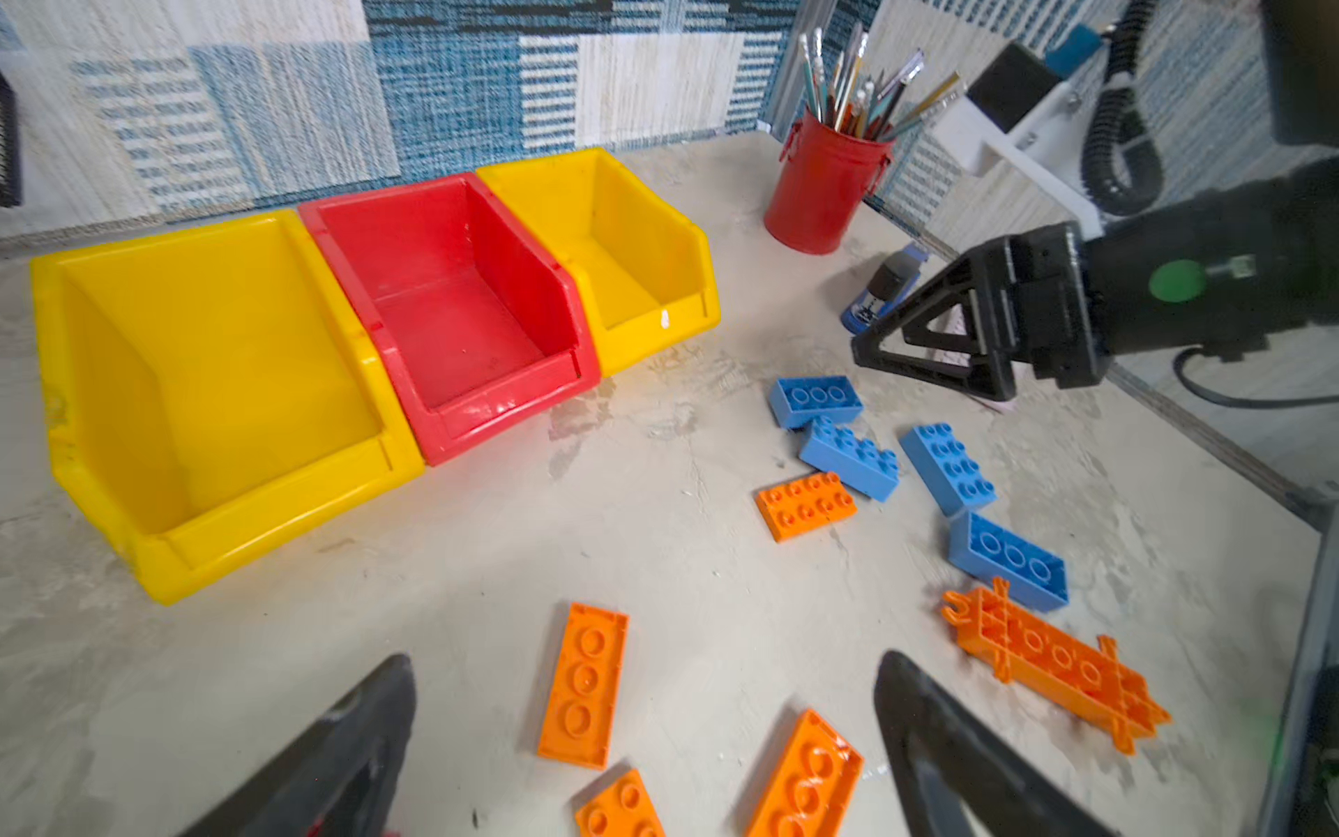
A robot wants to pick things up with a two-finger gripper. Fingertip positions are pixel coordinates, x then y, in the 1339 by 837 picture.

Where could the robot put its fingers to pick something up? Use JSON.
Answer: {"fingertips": [[1020, 714], [1077, 616]]}

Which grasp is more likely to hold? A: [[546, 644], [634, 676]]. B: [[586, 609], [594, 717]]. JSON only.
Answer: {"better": "A", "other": "finger_hits_object"}

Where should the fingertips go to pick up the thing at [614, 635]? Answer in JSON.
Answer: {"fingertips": [[534, 672], [637, 695]]}

